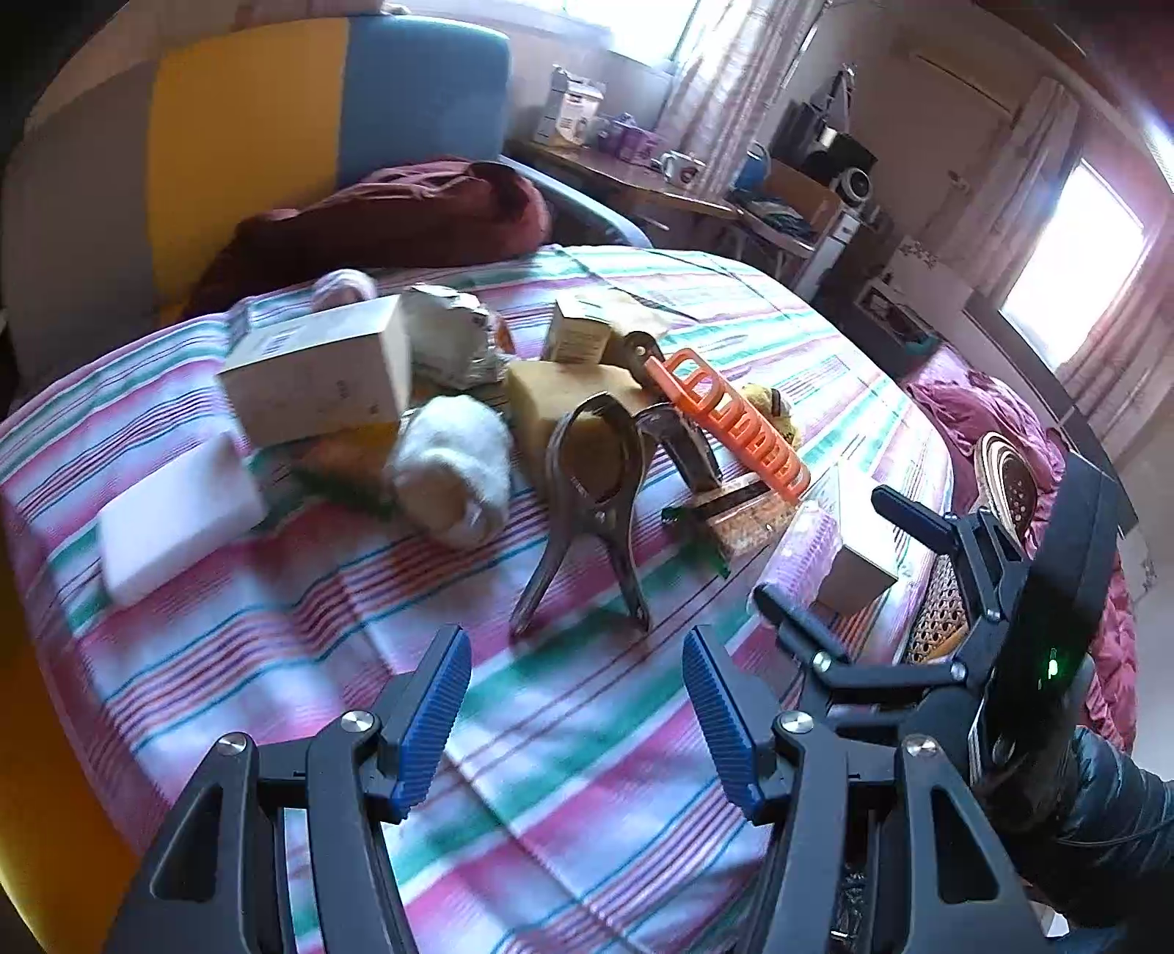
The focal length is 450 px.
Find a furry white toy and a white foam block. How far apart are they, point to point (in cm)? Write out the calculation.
Furry white toy: pixel (450, 459), depth ≈ 18.9 cm
White foam block: pixel (202, 498), depth ≈ 15.9 cm
Offset in the image plane ≈ 12.5 cm
Depth offset = 18.9 - 15.9 = 3.0 cm
Distance = sqrt(offset in the image plane^2 + depth offset^2) = sqrt(12.5^2 + 3.0^2) = 12.9 cm
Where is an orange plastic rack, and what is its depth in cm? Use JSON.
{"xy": [703, 392], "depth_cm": 22.3}
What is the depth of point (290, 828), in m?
0.11
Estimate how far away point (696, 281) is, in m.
0.55
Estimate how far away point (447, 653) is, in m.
0.10
